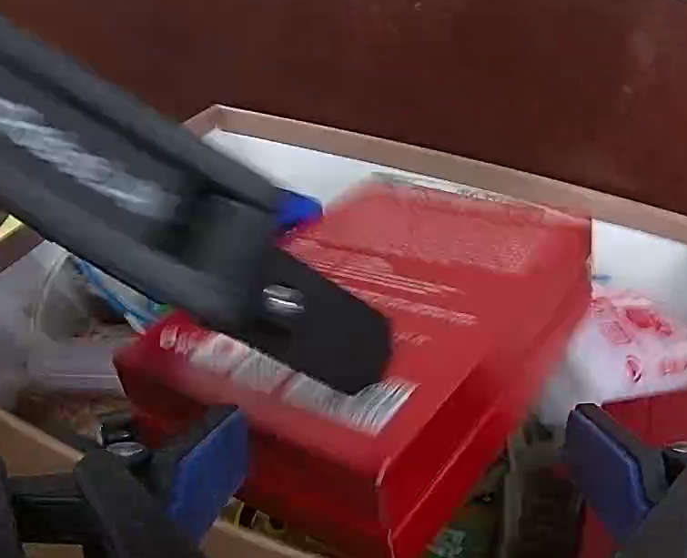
**The point at column 211, row 105 or the point at column 611, row 170, farther from camera?**
The point at column 211, row 105.

**What is the distance between the point at column 480, row 289 and the point at column 296, row 313, measured point to point? Use centimetres. Spell it out.**
Ten centimetres.

**Checking: how far is the point at column 569, row 149 from the point at column 211, row 105? Use centimetres. Spell it out.**
Twenty-two centimetres.

**Please identify which of the point at column 154, row 517 and the point at column 296, row 313 is nearest the camera.**
The point at column 154, row 517.

**Verify: the point at column 569, row 149 has smaller depth from the camera than the point at column 96, row 38.**
Yep.

**In this picture, how far from the camera is the point at column 480, row 289? Use centimetres. Spell it out.**
Twenty centimetres.

**Work out how far the point at column 611, row 170 is from the point at column 96, row 38. Use centimetres. Spell it out.**
Thirty-four centimetres.

